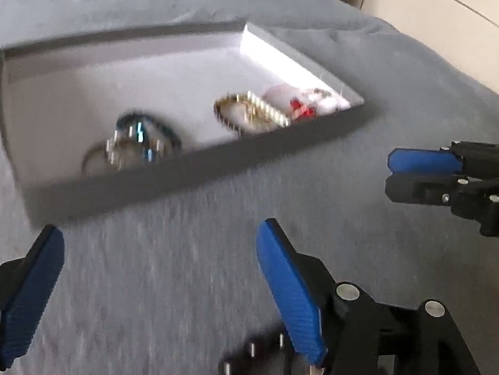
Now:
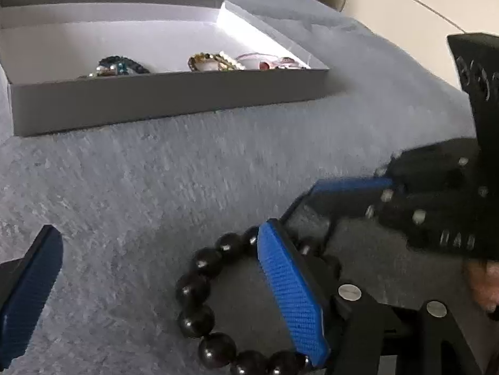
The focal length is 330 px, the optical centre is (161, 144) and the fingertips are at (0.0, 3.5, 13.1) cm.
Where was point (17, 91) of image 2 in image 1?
[26, 195]
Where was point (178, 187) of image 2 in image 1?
[209, 278]
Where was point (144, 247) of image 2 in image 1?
[175, 352]
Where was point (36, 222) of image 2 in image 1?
[62, 330]
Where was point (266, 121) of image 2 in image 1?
[300, 173]
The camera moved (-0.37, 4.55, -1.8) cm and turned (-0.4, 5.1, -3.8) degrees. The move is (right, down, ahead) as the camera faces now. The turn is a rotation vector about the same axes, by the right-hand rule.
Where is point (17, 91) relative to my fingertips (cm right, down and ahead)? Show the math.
In image 1: (26, 195)
Lens distortion: noticeable, but triangulation still works here
With the camera's turn undone = (26, 195) rotated by (0.4, -5.1, 3.8) degrees = (-13, 184)
Shift in y = 184 − 91 = 93 px
Pixels from centre = 184 − 144 = 40 px
Depth = (focal length × move down − pixels from centre × move ahead) ÷ shift = (330 × 4.55 − 40 × (-1.8)) ÷ 93 = (1501.5 − (-72)) ÷ 93 = 1573.5 ÷ 93 = 16.9 cm
Right of the camera ≈ -8.0 cm
Down from the camera ≈ -2.9 cm
From the fingertips = (right, down, depth) − fingertips = (-8.0, -2.9, 16.9) − (0.0, 3.5, 13.1) = (-8.0, -6.4, 3.8) cm
Between the fingers? no
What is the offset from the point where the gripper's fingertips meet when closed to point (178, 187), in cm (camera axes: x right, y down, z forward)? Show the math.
In image 1: (209, 278)
Lens distortion: too large to triangulate
Depth by eye ≈ 18.1 cm
Right of the camera = (x − centre x) × depth ÷ focal length = (178 − 161) × 18.1 ÷ 330 = 0.9 cm
Down from the camera = (y − centre y) × depth ÷ focal length = (187 − 144) × 18.1 ÷ 330 = 2.4 cm
From the fingertips = (right, down, depth) − fingertips = (0.9, 2.4, 18.1) − (0.0, 3.5, 13.1) = (0.9, -1.1, 5.0) cm
Between the fingers? no
